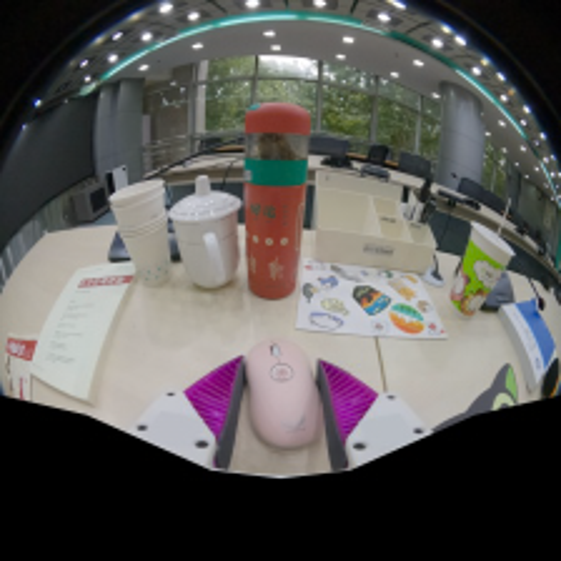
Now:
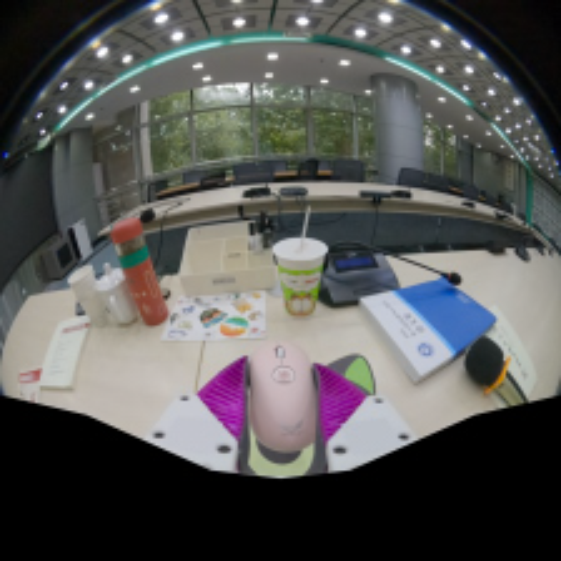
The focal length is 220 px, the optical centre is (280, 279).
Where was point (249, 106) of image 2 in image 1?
[316, 81]
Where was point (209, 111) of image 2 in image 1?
[273, 79]
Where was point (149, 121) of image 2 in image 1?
[207, 80]
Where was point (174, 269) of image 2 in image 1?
hidden
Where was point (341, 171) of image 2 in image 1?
[407, 165]
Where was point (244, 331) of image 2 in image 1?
[422, 327]
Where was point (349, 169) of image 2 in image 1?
[416, 165]
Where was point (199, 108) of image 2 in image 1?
[263, 75]
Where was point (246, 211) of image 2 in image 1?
hidden
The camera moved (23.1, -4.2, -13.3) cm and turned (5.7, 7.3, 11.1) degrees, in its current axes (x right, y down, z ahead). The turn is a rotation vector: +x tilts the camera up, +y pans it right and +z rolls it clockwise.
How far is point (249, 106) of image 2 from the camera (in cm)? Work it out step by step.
Same point in image 1: (316, 81)
Lens distortion: too large to triangulate
Depth ≈ 376.2 cm
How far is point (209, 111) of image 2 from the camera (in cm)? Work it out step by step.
Same point in image 1: (273, 79)
Lens distortion: too large to triangulate
Depth ≈ 366.5 cm
